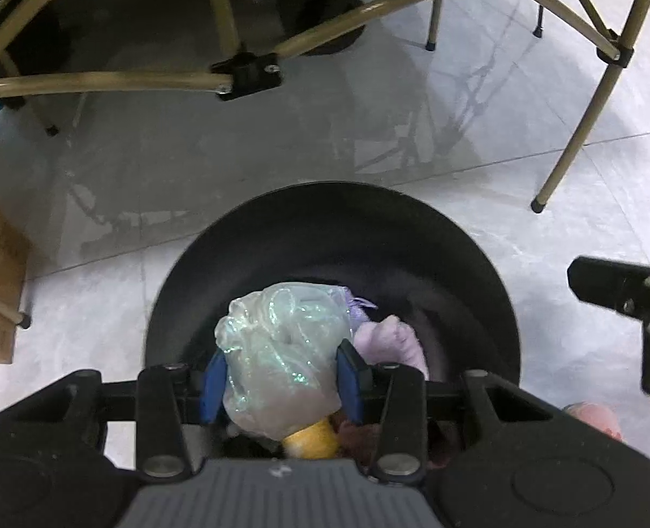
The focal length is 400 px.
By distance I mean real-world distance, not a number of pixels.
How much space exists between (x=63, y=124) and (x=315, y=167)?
1.798ft

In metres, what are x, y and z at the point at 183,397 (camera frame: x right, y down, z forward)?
(-0.035, 0.035, 0.095)

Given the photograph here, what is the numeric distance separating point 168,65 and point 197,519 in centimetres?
88.6

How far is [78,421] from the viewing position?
0.214ft

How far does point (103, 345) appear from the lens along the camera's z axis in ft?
1.580

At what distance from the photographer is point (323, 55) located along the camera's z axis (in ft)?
2.418

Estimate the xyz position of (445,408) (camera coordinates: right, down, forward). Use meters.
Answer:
(0.032, 0.037, 0.097)

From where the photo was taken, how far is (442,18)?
0.818 m

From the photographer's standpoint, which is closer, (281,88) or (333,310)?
(333,310)

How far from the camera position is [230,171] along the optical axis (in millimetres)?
608

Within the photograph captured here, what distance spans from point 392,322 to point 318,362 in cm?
24.9

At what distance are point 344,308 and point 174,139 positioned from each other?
1.988ft

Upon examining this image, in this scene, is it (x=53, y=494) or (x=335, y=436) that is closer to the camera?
(x=53, y=494)

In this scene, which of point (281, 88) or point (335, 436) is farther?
point (281, 88)

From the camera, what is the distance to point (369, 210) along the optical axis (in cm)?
27.9

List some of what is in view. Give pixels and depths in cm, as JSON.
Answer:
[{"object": "black bin", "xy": [329, 234], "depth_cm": 31.5}, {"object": "pale pink cloth", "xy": [389, 342], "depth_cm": 36.8}, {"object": "crumpled plastic bag", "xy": [284, 353], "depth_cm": 13.3}]

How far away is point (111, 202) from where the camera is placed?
58.5 centimetres

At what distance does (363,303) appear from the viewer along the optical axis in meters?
0.406
